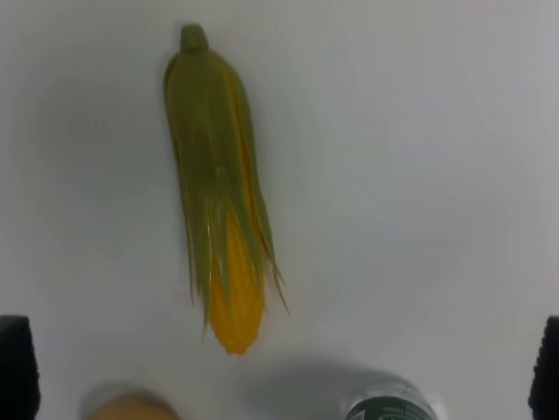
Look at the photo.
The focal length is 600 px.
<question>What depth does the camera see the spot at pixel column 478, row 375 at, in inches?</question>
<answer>Looks like 14.7 in.</answer>
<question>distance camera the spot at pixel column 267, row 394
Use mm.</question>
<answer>The spot at pixel column 267, row 394 sits about 407 mm away.</answer>
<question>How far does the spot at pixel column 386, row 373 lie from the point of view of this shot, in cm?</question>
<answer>38.7 cm or so.</answer>
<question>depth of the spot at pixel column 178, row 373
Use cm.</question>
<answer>Depth: 42.0 cm.</answer>
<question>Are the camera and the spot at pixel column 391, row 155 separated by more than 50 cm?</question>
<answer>No</answer>
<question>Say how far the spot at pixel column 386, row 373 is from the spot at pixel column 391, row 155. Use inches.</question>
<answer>5.4 in</answer>
